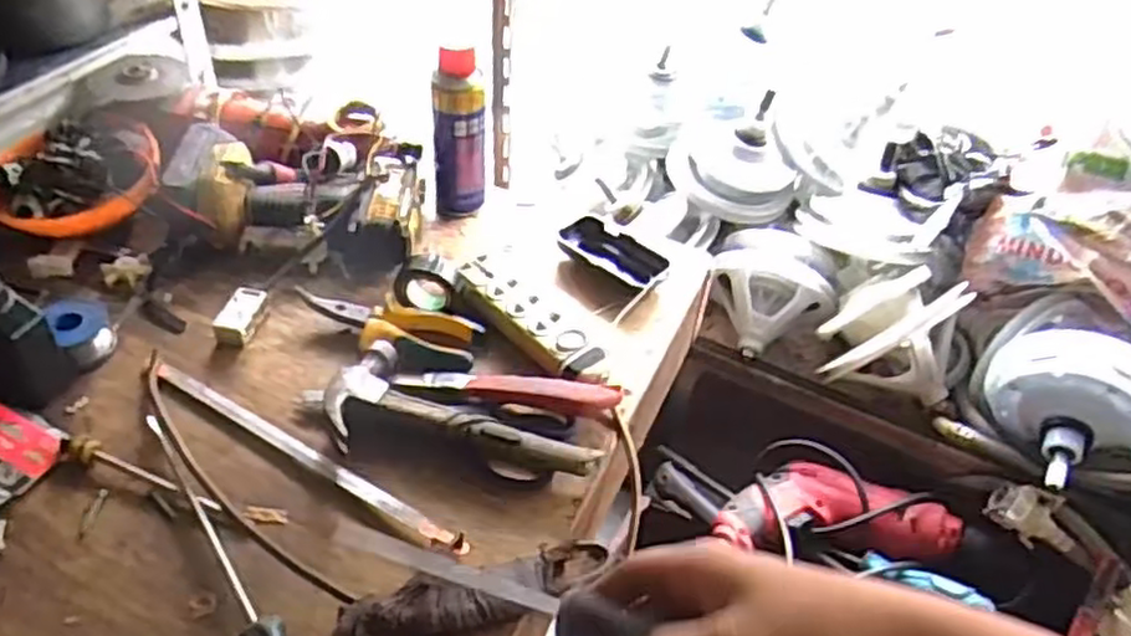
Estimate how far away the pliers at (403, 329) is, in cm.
69.9
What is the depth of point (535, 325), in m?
0.70
